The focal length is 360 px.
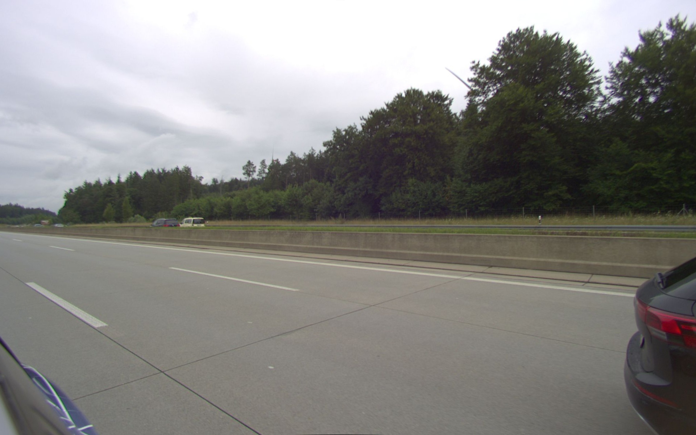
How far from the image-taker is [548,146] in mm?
38105

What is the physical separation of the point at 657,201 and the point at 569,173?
809 cm

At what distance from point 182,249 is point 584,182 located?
4378cm

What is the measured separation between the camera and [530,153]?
128ft

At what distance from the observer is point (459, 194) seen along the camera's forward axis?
157ft

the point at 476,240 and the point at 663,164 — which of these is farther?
the point at 663,164

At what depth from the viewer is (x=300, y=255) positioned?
50.1 feet

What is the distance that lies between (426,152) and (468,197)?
12.9m

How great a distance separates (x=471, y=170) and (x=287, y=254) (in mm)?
37026

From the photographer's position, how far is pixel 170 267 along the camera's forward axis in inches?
470

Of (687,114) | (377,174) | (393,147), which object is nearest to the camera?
(687,114)

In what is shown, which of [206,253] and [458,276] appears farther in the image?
[206,253]

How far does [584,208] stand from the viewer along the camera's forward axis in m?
41.7

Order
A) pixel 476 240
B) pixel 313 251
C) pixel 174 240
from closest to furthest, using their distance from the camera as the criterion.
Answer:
pixel 476 240
pixel 313 251
pixel 174 240

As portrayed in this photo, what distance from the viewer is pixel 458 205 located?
181 feet

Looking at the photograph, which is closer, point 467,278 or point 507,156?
point 467,278

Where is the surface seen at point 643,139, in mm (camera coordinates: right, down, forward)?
(31789, -7901, 38251)

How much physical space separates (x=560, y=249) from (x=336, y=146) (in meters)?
57.1

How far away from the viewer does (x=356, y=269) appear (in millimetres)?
10842

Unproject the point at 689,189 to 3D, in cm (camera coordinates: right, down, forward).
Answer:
(3261, -246, 3396)

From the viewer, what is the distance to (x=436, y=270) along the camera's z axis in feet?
33.0

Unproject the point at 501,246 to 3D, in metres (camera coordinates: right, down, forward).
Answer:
(4.58, 0.84, 10.44)

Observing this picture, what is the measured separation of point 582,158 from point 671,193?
11231mm
